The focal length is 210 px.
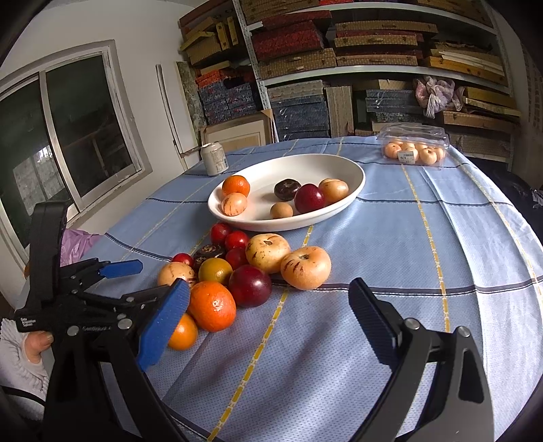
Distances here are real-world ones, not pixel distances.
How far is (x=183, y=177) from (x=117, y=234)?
29.3 centimetres

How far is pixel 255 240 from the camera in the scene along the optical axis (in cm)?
21.2

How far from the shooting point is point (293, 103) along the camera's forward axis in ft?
4.155

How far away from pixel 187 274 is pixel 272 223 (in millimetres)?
109

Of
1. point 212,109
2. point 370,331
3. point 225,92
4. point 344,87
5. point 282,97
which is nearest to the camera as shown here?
point 370,331

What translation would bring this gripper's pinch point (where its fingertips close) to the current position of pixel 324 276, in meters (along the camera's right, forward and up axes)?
(0.049, 0.049, -0.011)

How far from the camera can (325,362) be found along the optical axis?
127 millimetres

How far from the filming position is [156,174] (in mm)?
1368

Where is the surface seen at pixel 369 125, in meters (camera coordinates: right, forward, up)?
(0.691, 1.188, 0.667)

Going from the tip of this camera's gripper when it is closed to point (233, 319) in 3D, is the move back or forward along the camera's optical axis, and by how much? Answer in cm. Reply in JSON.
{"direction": "forward", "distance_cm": 3.5}

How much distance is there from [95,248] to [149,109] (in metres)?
1.327

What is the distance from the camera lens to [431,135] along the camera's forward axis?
1.068ft

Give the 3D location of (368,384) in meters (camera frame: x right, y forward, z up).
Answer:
(0.070, 0.101, -0.113)

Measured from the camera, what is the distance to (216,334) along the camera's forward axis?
17.1 centimetres

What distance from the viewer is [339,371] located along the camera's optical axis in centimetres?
11.8

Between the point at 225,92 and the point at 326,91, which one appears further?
the point at 225,92

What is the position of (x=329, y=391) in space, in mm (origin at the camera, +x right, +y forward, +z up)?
(43, 106, -118)

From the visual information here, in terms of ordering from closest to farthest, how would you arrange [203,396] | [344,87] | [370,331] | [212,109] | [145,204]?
[370,331], [203,396], [145,204], [344,87], [212,109]

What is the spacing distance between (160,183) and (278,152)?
1.154 m

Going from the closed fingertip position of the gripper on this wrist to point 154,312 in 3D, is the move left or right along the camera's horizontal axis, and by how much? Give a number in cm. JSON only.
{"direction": "left", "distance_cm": 5.1}

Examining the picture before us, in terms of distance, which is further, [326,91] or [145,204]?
[326,91]

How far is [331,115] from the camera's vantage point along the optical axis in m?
1.226

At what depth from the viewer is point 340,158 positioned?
36.5 centimetres

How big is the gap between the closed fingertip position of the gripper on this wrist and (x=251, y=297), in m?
0.058

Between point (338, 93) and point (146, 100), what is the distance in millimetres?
1369

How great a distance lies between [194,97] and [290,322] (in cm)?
189.7
